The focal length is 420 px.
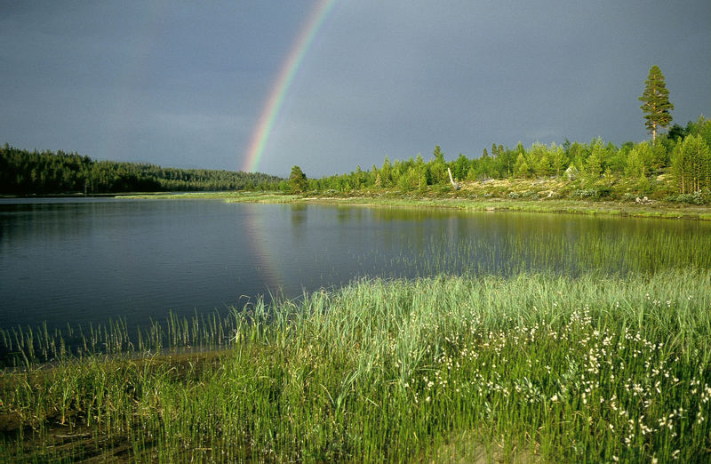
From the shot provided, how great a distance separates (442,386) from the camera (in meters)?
5.16

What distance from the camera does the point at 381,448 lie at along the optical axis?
4.33 metres

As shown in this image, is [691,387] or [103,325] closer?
[691,387]

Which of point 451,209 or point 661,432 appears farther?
point 451,209

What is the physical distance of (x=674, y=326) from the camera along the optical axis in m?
6.73

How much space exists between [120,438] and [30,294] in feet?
36.3

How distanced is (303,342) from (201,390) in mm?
1884

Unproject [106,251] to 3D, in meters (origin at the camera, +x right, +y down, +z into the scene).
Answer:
(-13.36, 1.02, 22.58)

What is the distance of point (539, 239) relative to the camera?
23.8 meters

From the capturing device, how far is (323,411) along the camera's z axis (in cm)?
516

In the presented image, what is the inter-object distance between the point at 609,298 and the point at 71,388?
898 centimetres

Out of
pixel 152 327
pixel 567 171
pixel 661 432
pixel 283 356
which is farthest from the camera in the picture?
pixel 567 171

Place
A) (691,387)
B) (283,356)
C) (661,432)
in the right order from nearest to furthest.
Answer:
(661,432), (691,387), (283,356)

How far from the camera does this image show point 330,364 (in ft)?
19.8

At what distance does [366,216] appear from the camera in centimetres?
4709

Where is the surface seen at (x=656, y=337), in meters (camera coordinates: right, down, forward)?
(4.50, 1.58, 6.30)

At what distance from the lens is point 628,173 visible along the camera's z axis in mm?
58125

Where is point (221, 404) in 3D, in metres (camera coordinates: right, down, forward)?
(-1.66, 2.14, 5.24)

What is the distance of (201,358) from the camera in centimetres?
754

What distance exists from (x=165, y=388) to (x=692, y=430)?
6014 mm

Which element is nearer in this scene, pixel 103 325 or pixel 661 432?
pixel 661 432

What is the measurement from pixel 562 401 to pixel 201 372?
5.28m

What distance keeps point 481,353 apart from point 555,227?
28.2m
